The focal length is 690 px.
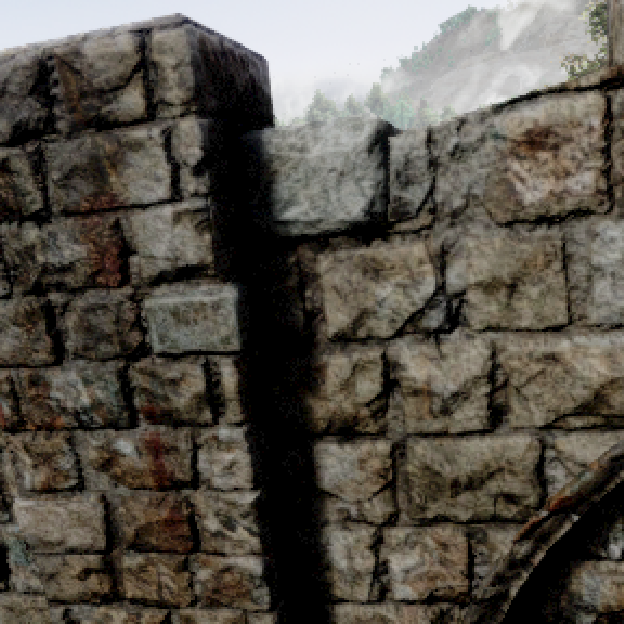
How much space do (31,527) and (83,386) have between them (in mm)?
873

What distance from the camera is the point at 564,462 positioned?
10.6 feet

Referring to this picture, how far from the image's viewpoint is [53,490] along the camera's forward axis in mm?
3350

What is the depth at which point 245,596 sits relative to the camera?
129 inches

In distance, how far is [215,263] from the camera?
298cm

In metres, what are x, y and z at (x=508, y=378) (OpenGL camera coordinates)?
(0.88, -0.32, -3.21)

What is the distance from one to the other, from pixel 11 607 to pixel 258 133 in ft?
10.4

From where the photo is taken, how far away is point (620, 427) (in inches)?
125

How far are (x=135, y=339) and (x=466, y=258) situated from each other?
4.95 ft

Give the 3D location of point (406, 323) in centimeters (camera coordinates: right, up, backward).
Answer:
(42, -7, -324)

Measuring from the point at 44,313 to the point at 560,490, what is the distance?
8.34 feet

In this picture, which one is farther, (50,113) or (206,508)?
(206,508)

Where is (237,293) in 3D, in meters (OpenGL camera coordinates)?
(-0.33, 0.07, -3.00)

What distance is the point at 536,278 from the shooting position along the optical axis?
3106mm

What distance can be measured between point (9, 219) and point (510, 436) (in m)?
2.49

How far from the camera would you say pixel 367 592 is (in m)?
3.55

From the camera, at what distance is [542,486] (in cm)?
328

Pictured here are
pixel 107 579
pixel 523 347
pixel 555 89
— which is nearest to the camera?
pixel 555 89

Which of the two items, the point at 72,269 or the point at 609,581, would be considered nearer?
the point at 72,269

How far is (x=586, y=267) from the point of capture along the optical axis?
3065mm

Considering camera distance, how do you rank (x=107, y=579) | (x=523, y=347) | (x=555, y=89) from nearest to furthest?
(x=555, y=89) → (x=523, y=347) → (x=107, y=579)

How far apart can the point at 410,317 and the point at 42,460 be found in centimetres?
193
